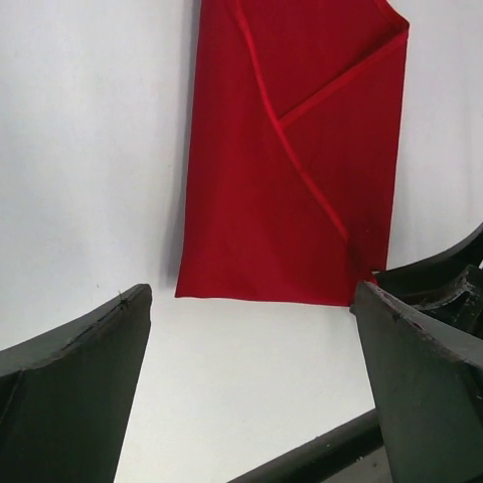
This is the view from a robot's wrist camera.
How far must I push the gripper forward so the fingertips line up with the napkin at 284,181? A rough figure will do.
16 cm
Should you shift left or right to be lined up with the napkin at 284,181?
Right
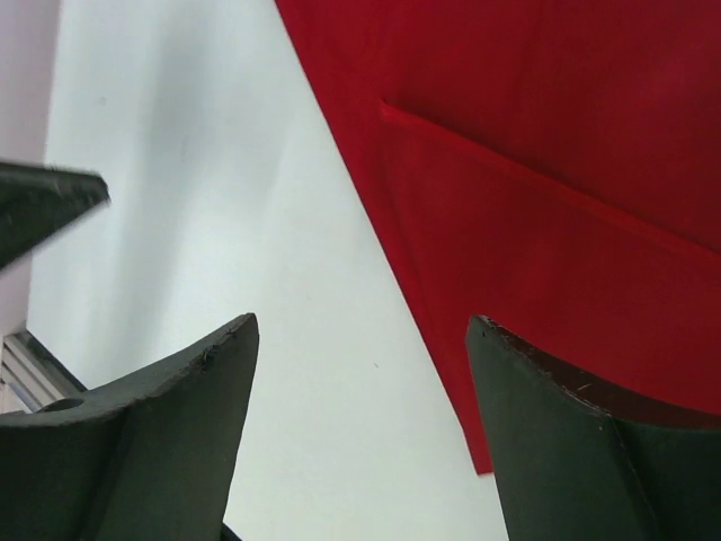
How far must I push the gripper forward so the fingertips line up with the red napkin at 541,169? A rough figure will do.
11 cm
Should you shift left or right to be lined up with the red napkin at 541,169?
Right
